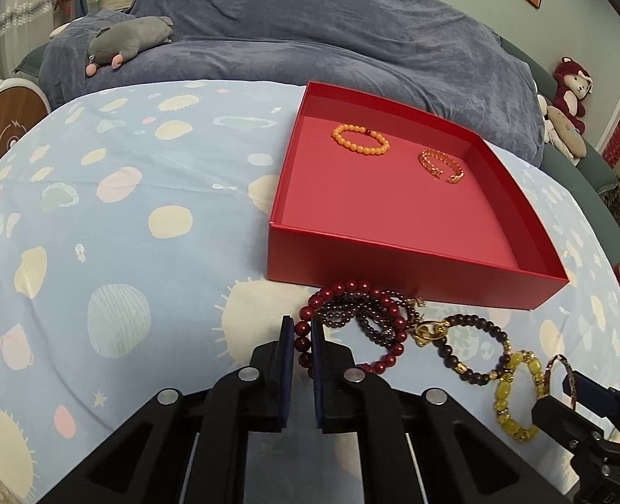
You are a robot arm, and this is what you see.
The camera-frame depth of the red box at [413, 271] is five inches.
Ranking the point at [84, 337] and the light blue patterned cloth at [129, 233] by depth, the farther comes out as the light blue patterned cloth at [129, 233].
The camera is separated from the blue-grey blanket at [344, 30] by thirty-three inches.
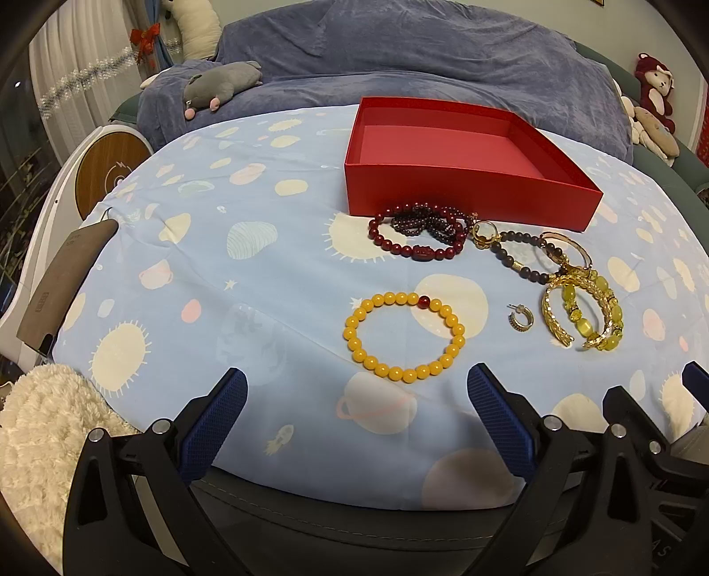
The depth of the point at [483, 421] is four inches.
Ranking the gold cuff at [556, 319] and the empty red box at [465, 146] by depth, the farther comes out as the empty red box.
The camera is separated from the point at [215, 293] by seven inches.
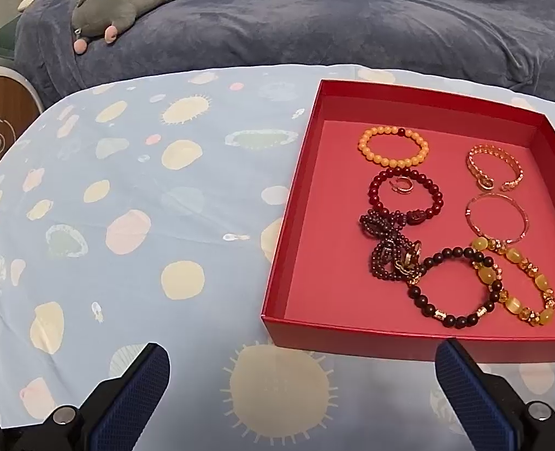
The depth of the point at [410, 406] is six inches.
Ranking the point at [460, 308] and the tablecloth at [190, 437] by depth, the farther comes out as the point at [460, 308].
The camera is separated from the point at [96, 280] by ten inches.
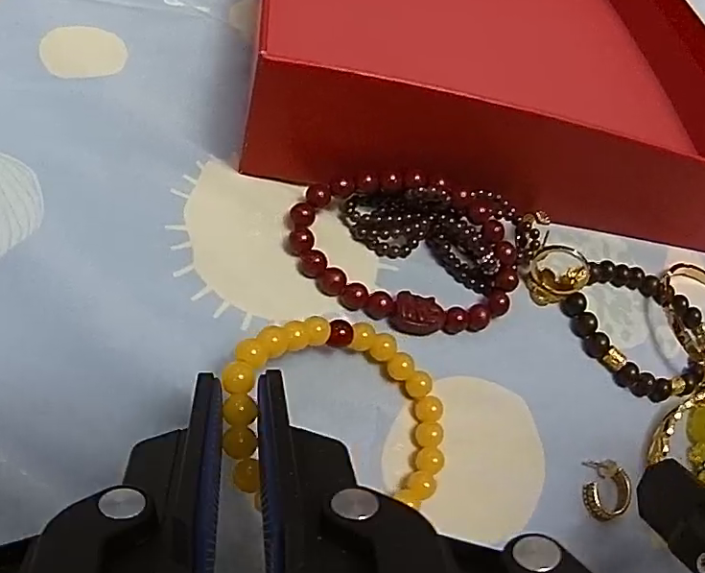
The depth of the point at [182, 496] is three inches.
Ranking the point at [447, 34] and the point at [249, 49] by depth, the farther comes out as the point at [447, 34].
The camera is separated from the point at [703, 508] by five inches.
